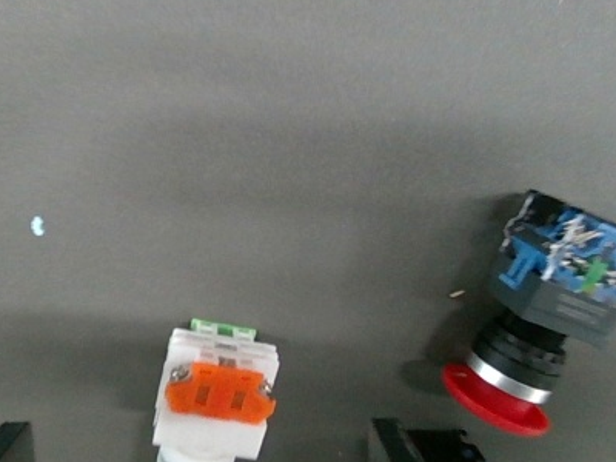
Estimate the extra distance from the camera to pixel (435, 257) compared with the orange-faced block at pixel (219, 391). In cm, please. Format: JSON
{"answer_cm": 3.0}

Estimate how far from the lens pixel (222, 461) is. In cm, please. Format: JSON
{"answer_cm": 19.9}

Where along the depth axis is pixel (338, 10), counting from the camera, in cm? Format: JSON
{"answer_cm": 18.1}

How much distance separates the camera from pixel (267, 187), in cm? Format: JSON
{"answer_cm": 19.7}

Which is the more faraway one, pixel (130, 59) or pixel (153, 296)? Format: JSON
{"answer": "pixel (153, 296)"}

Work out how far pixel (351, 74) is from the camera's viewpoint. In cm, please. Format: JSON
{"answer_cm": 18.8}

